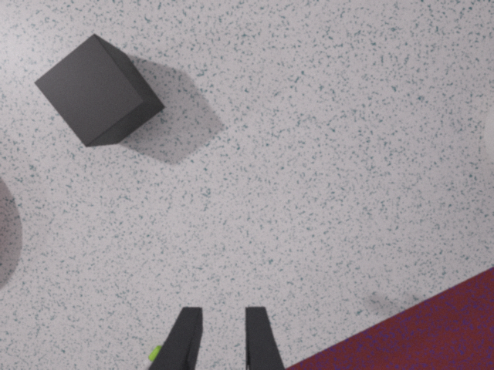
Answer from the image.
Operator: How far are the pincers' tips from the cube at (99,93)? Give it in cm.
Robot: The gap is 15.9 cm.
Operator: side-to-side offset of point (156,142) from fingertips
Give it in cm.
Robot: For point (156,142): 6.4 cm left.
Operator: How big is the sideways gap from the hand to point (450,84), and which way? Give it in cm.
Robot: Should be 17.8 cm right.
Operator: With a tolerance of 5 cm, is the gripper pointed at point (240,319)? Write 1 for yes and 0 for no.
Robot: 0
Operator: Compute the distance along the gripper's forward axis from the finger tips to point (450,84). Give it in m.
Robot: 0.123 m from the fingertips.
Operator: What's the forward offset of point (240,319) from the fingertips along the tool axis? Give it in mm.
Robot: Approx. 125 mm.
